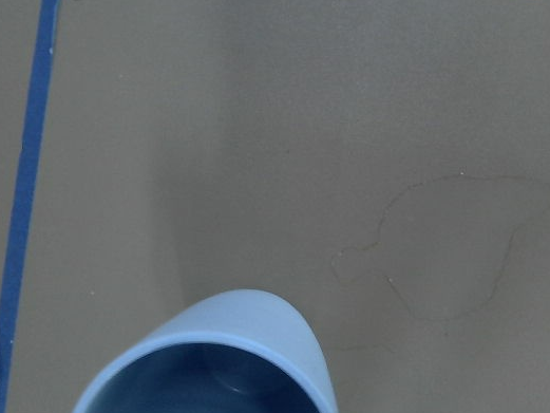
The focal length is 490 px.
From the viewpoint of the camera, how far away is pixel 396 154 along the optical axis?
0.747ft

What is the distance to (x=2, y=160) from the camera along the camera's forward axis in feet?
0.799

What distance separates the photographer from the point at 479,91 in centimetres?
22.3

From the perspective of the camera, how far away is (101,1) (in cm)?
23.5

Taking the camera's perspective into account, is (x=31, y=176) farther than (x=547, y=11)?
Yes

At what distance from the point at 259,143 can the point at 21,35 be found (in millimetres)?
127

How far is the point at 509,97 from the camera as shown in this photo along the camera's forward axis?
22.2 cm

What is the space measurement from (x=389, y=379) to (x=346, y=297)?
0.045m

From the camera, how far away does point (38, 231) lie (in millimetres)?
245

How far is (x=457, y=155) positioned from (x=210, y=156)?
117 millimetres

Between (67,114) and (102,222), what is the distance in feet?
0.181

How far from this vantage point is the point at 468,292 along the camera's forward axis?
229 mm

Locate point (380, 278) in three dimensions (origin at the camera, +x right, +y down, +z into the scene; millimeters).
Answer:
(51, 34, 232)

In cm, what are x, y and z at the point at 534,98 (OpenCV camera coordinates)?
(12.0, -5.0, 22.1)

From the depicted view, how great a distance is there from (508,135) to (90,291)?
21.4 cm

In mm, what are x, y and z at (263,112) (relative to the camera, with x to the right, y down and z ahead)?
(-5, -45, 232)

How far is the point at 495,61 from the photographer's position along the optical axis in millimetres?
221

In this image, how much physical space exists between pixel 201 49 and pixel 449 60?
11.6 cm

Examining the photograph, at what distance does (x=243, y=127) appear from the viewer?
233mm
